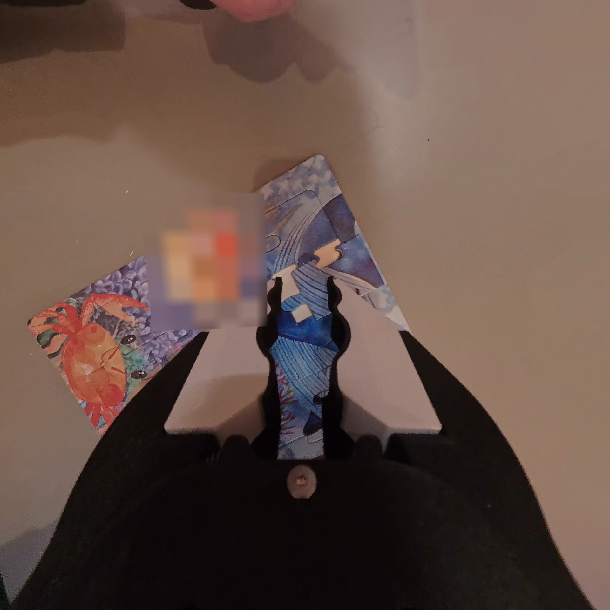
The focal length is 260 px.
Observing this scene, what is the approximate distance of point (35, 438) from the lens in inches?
6.96

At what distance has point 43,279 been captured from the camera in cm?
16.5

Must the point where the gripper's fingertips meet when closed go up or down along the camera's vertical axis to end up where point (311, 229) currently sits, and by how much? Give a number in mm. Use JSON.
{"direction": "up", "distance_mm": 31}

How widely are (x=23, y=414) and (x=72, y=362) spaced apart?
0.175 ft

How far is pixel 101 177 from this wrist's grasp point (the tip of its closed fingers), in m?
0.141

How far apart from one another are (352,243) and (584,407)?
18.1cm

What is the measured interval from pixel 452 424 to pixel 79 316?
0.212 m

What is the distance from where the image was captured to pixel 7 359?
0.171m

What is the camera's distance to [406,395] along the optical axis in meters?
0.071

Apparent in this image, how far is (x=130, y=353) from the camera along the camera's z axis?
169 mm

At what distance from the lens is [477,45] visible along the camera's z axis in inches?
5.60

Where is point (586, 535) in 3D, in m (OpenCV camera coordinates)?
(0.189, 0.155, 0.172)

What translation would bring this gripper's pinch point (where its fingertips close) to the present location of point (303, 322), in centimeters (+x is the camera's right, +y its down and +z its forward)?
(-0.2, 2.6, 1.1)

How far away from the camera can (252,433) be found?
0.234 ft

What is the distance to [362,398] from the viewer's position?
0.230ft

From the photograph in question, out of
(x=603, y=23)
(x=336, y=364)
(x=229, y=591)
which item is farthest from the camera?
(x=603, y=23)

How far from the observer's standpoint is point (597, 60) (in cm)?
14.1

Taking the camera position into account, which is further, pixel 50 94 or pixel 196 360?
pixel 50 94

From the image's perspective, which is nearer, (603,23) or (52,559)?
(52,559)

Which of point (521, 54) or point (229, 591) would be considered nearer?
point (229, 591)

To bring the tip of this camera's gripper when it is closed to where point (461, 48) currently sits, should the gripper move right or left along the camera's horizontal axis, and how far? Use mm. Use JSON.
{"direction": "right", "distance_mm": 87}

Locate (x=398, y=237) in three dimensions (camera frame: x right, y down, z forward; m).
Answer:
(0.057, -0.041, 0.156)

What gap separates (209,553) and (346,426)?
0.043 m

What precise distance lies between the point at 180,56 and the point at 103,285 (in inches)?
5.68

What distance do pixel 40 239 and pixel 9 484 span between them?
6.89 inches

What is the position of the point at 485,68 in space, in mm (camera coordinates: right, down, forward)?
(101, -133, 143)

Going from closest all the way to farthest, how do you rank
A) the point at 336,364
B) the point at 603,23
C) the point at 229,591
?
the point at 229,591 < the point at 336,364 < the point at 603,23
